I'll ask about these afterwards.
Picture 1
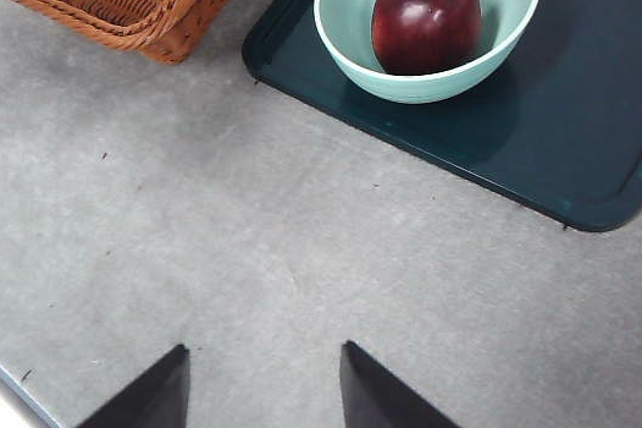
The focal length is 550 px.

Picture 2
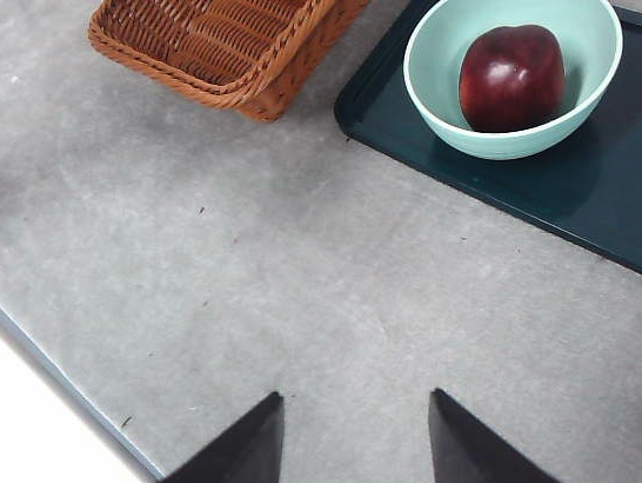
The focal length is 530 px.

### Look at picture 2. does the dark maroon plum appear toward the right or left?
Right

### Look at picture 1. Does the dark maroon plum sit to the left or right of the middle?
Right

